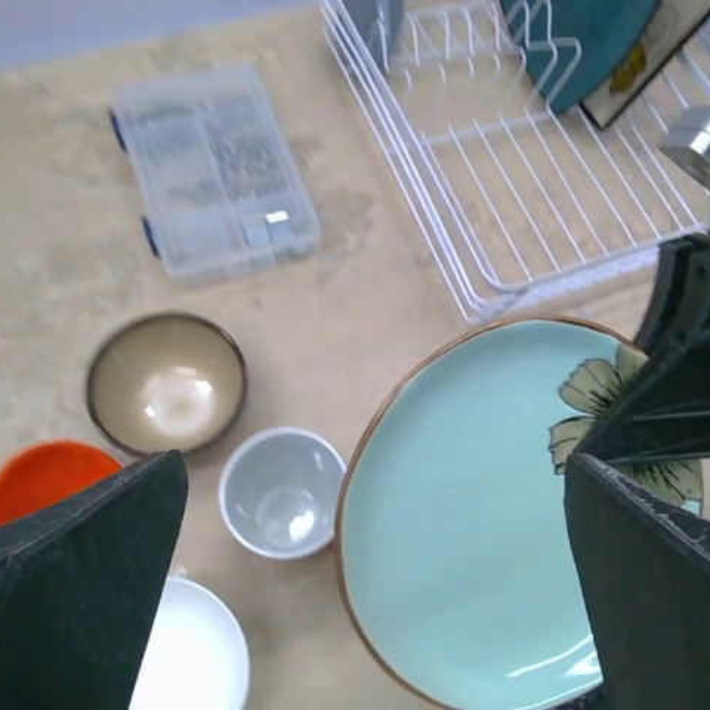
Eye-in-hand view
Q1. How far across, left or right, is the plate seen at (x=459, y=583) from the jaws? Answer in m.
A1. Right: 0.03 metres.

Q2. Along the gripper's pointing direction, how far is the fingertip plane from the plate seen at (x=459, y=583)? Answer in m.
A2. 0.05 metres.

Q3. Left or right: where is the brown bowl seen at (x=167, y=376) relative to the jaws?
A3. Left.

Q4. Determine if the end effector, advanced 0.19 metres along its pointing direction, would still be short of the brown bowl.
A4. Yes.

